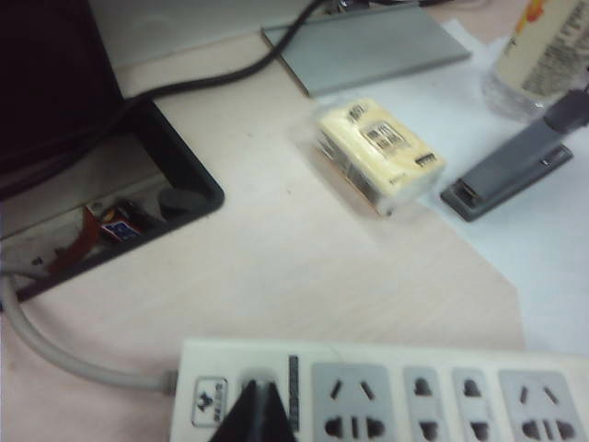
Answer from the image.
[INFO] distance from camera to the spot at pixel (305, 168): 11.5 inches
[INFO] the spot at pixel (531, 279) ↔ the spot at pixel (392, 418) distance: 6.0 inches
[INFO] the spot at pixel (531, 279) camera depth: 10.6 inches
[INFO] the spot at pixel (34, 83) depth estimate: 9.8 inches
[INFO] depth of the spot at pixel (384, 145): 10.8 inches
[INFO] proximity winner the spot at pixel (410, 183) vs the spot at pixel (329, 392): the spot at pixel (329, 392)
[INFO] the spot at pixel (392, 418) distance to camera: 6.9 inches
